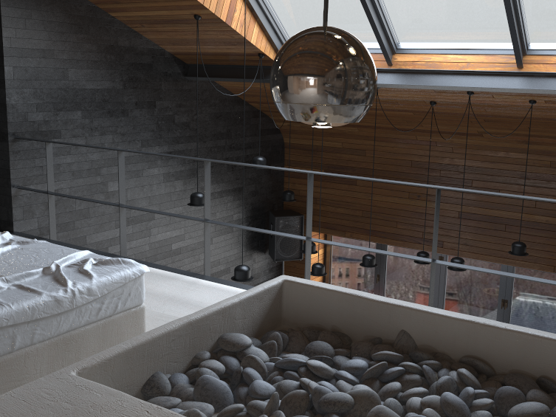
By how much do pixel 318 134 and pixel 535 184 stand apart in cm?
314

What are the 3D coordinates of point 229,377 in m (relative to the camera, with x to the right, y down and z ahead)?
(-0.20, 0.69, 2.68)

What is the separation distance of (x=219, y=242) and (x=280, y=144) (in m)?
1.92

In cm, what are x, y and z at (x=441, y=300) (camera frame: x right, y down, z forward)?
(239, 134, 949)

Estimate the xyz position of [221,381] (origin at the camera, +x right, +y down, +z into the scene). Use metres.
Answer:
(-0.21, 0.65, 2.48)

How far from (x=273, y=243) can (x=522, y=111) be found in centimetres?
413

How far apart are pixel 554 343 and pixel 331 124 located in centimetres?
199

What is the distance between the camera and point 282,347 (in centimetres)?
291

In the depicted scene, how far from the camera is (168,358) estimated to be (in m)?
2.56

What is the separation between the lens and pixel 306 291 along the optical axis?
123 inches

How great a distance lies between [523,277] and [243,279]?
2.89 metres

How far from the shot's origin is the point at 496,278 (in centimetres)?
899

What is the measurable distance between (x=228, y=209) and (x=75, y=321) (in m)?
6.23

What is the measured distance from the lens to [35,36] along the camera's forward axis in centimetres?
632

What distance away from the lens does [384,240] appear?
9364mm

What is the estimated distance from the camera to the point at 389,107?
7.84 metres

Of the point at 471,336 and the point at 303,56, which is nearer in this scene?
the point at 303,56

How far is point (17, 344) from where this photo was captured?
8.79 feet

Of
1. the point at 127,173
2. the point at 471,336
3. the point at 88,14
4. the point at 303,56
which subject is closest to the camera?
the point at 303,56

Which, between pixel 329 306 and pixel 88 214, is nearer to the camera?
pixel 329 306

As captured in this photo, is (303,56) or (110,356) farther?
(110,356)

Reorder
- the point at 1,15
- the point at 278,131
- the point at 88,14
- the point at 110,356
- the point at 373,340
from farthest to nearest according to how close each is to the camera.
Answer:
the point at 278,131, the point at 88,14, the point at 1,15, the point at 373,340, the point at 110,356

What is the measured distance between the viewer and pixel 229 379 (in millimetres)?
2653
